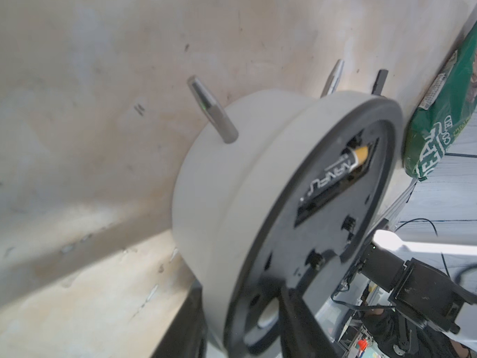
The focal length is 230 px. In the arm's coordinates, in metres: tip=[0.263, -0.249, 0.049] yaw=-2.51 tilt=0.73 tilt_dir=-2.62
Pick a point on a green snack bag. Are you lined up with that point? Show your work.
Green snack bag: at (445, 110)
Going straight down, the gripper lands at: (236, 293)
Offset right in the image ≈ 0.372 m
Offset up in the image ≈ -0.016 m, after correcting for the viewing angle (in raw pixels, the point is above the landing spot)
Image right, in the arm's axes = (cos(yaw), sin(yaw)) = (cos(-2.51), sin(-2.51)) = (-0.807, -0.590)
Image up, in the arm's axes = (-sin(yaw), cos(yaw)) = (0.590, -0.807)
Move = offset right · image right + offset up · image up = 0.372 · (-0.807, -0.590) + (-0.016) · (0.590, -0.807) = (-0.310, -0.207) m
Target = tip + move = (0.263, -0.249) + (-0.310, -0.207) = (-0.047, -0.456) m
Length of the move = √((-0.310)² + (-0.207)²) = 0.373 m
Lined up (within 0.02 m)? 0.373 ≥ 0.02, so no
